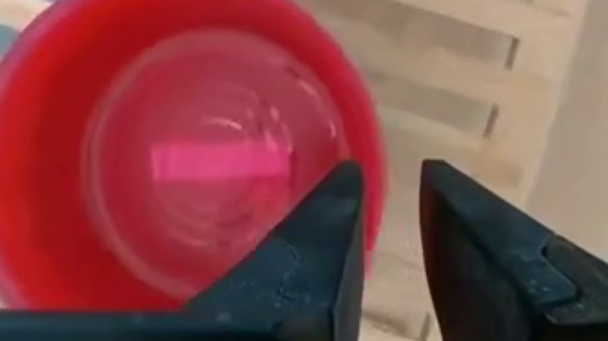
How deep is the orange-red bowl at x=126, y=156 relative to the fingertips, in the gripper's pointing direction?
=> 7.9cm.
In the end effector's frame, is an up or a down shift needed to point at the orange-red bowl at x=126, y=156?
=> Down.
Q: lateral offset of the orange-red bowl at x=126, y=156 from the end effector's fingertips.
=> 8.4cm left.
